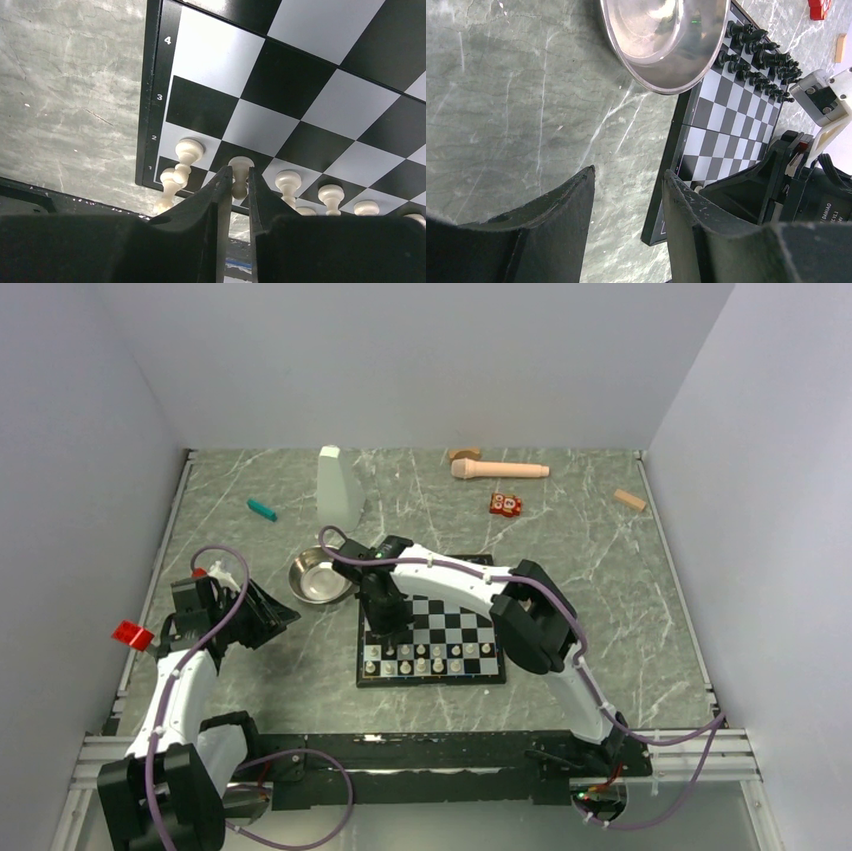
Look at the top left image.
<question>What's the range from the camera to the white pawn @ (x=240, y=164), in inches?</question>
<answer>6 in.</answer>
